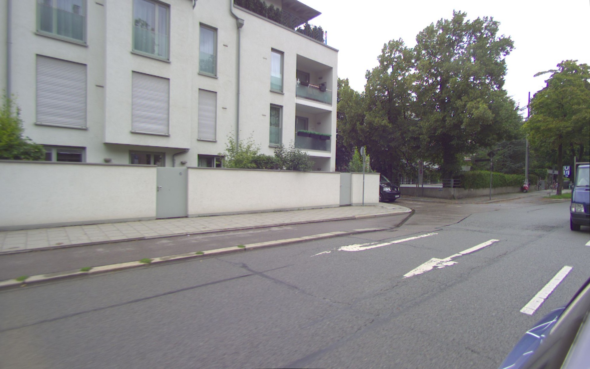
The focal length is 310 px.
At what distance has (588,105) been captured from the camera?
24908 millimetres

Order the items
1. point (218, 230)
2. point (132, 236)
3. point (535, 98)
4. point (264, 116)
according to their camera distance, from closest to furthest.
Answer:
point (132, 236), point (218, 230), point (264, 116), point (535, 98)

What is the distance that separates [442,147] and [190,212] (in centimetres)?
2049

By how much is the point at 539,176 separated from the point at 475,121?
1075 inches

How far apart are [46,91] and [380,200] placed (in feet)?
59.3

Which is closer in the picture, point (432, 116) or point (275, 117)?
point (275, 117)

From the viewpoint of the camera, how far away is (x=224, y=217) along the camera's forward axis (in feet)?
33.7

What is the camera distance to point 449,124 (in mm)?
21681

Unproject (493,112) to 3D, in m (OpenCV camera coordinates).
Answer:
(13.36, -4.37, 20.09)

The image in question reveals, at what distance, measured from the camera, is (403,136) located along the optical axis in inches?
1019

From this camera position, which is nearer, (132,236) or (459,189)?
(132,236)

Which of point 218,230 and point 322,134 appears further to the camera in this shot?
point 322,134

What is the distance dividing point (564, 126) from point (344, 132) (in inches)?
720

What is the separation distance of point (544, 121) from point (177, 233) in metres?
32.8

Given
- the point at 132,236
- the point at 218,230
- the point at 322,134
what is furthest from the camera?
the point at 322,134

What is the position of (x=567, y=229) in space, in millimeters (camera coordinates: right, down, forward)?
(8699, 1467, 9616)

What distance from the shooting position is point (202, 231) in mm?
8005

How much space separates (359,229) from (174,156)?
27.3 feet

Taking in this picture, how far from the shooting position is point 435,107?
77.6 ft

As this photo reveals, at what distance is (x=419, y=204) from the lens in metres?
18.8

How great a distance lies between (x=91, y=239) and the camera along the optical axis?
655 centimetres

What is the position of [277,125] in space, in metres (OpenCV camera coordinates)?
(-0.75, -2.97, 17.01)

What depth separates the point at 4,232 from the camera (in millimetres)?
6885
